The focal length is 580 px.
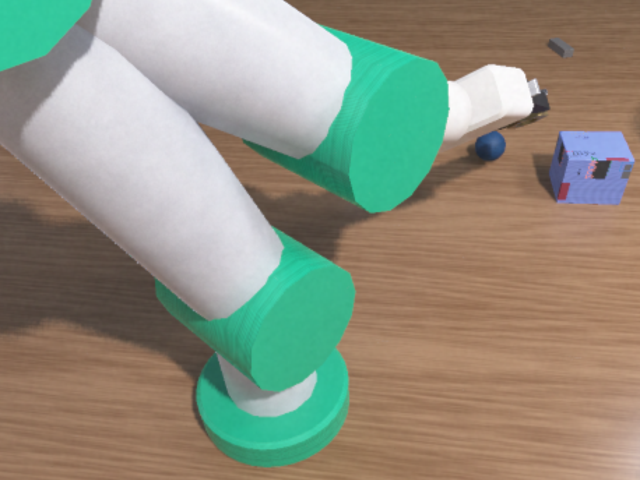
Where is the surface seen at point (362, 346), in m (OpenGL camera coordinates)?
(0.041, -0.103, -0.552)

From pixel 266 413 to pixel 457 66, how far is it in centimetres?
76.2

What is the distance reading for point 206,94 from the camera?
0.280 metres

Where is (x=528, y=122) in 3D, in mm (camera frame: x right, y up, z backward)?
(225, 126, -633)

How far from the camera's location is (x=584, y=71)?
0.974m

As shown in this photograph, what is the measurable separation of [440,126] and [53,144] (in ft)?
0.798

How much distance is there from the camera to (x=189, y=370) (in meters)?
0.544

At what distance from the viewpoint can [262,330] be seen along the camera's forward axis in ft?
1.164

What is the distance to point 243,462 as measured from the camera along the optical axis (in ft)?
1.509

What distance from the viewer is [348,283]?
1.331 ft

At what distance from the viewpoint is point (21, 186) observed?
31.69 inches

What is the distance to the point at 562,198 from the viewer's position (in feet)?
2.300

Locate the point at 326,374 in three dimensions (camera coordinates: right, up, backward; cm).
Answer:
(0.5, -11.5, -48.6)

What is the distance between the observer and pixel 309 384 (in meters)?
0.462
